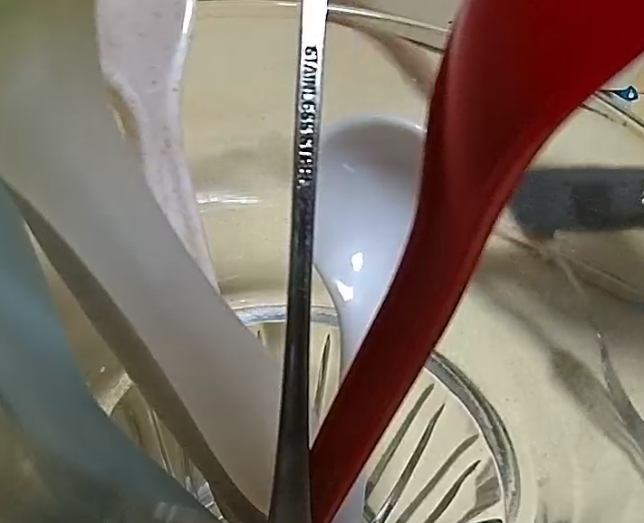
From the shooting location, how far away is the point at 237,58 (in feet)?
1.256

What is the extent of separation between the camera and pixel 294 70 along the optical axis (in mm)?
379

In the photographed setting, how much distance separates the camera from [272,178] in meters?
0.251

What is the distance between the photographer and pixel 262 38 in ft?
1.423

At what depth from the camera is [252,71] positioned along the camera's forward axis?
365 millimetres

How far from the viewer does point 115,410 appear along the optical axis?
0.466ft

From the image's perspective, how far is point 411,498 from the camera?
0.445 ft

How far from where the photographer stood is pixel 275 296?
7.52 inches

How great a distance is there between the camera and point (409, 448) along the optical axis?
148 millimetres
